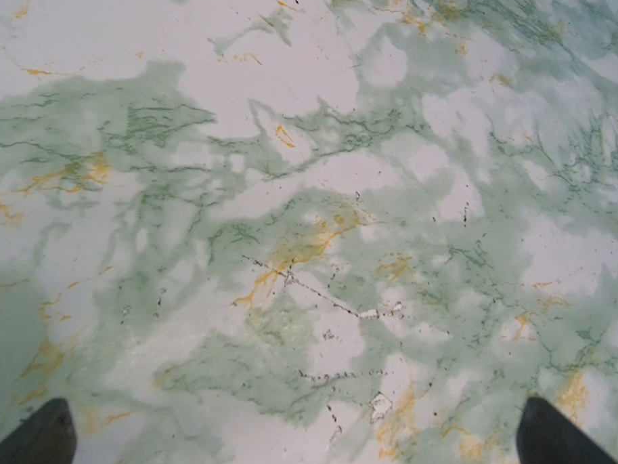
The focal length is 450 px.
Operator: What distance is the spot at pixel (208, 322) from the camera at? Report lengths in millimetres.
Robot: 180 mm
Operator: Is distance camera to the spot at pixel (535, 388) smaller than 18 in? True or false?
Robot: true
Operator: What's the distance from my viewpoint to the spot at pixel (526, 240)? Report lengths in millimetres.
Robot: 282 mm
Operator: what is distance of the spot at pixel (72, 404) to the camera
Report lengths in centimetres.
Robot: 15.4 cm
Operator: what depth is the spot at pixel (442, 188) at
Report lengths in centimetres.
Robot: 25.7 cm
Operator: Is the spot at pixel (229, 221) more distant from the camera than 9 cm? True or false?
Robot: true
